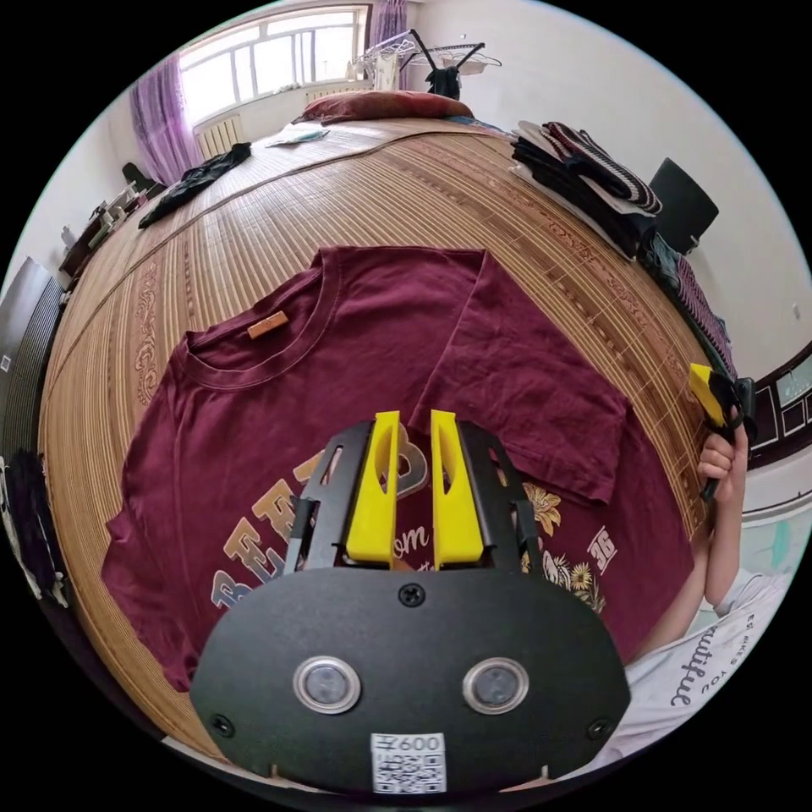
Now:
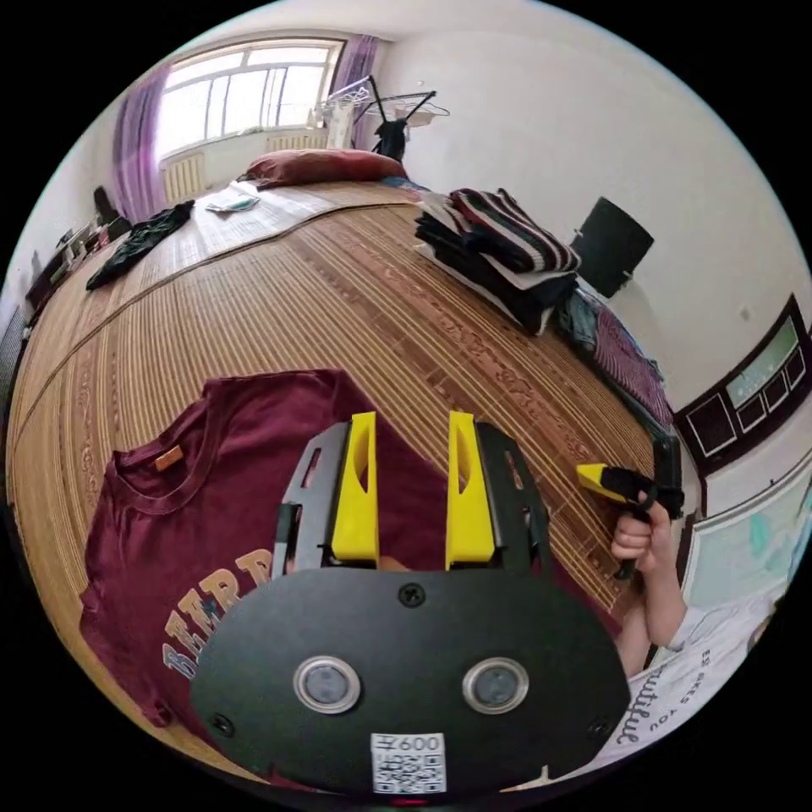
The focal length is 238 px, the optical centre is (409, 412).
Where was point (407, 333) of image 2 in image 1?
[522, 233]
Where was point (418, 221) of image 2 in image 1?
[513, 144]
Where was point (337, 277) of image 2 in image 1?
[440, 182]
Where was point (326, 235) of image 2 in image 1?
[417, 151]
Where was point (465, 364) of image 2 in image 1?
[580, 266]
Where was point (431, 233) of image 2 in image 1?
[530, 156]
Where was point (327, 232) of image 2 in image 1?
[418, 148]
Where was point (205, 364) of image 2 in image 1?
[310, 243]
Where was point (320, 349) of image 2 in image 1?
[439, 235]
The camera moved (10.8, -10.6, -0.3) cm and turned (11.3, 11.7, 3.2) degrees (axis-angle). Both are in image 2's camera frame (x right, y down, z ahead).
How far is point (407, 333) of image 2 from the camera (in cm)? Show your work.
Match in image 1: (522, 233)
Lens distortion: too large to triangulate
Depth ≈ 40.0 cm
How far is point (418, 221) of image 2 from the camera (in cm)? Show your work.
Match in image 1: (513, 144)
Lens distortion: too large to triangulate
Depth ≈ 45.0 cm
